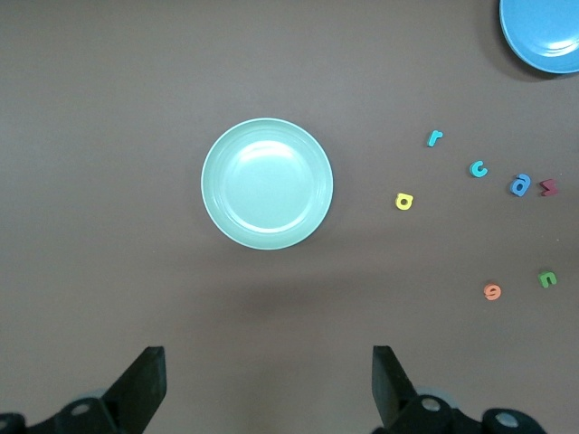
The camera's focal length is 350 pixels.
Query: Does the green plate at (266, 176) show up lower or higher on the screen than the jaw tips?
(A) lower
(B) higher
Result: (B)
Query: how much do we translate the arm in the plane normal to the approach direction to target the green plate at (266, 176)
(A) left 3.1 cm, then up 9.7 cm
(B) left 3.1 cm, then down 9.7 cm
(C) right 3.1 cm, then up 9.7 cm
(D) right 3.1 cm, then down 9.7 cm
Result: (A)
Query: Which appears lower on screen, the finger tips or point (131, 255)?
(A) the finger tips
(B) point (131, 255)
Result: (A)
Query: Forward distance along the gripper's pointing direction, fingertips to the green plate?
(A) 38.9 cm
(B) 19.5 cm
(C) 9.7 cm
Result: (A)
